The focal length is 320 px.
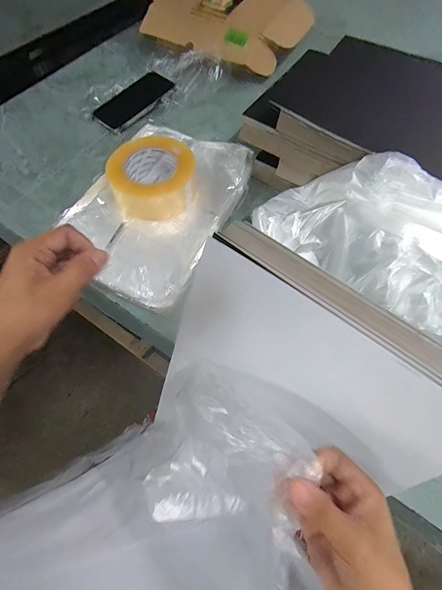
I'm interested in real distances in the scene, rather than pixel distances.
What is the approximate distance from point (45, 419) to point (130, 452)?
40.83 inches

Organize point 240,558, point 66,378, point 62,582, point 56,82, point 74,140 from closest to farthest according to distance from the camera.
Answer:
point 62,582, point 240,558, point 74,140, point 56,82, point 66,378

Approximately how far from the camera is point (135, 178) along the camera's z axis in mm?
530

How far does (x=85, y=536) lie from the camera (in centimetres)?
27.0

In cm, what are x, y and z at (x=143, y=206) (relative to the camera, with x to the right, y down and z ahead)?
(-12.2, -14.0, 50.8)

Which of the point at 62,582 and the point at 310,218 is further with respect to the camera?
the point at 310,218

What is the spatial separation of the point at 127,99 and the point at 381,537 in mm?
777

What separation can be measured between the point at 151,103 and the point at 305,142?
1.153 ft

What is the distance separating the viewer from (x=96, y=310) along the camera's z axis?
1070 mm

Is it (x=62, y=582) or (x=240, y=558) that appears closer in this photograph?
(x=62, y=582)

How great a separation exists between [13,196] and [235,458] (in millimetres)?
566

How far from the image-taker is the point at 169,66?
2.237ft

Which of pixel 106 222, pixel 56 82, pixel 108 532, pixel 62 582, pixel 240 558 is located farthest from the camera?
pixel 56 82

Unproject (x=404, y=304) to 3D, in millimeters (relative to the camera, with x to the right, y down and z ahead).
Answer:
(220, 11, 385)

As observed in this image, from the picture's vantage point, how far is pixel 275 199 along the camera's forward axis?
48.2cm

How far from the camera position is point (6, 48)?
3.590 ft

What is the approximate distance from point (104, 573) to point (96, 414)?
1.090 meters

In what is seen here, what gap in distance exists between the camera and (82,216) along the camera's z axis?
0.495m

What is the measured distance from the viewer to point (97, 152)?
0.620m

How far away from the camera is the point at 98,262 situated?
0.896 ft

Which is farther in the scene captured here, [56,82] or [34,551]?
[56,82]

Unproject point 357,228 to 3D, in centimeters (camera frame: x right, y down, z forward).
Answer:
(16.1, -7.9, 38.0)

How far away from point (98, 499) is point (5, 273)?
0.236 m
